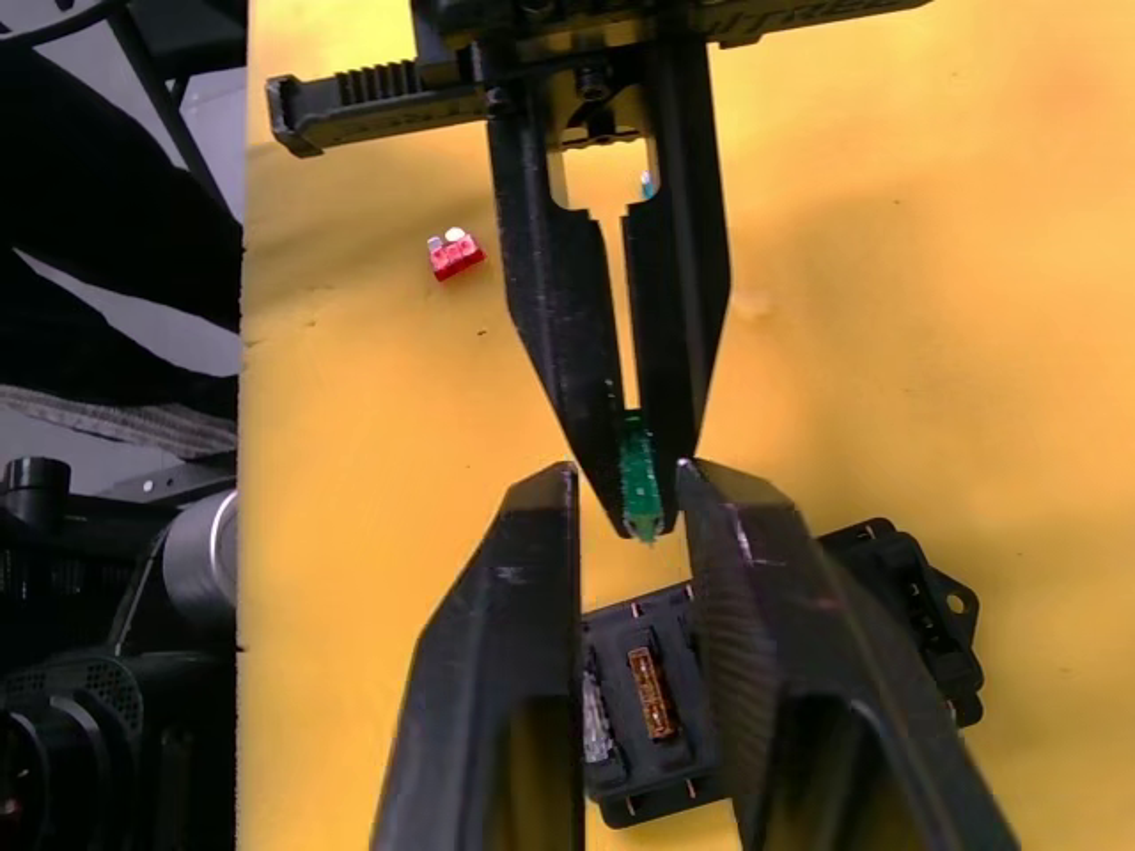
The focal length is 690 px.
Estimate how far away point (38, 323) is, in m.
0.69
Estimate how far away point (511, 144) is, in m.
0.11
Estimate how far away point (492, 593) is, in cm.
6.8
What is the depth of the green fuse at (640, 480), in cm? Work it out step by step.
Real span ≈ 2.1 cm
Endpoints: (637, 410), (644, 541)
Span in the image = sqrt((644 - 637)^2 + (541 - 410)^2) = 131 px
Distance = focal length * real span / span in the image = 690 * 2.1 / 131 = 11.1 cm
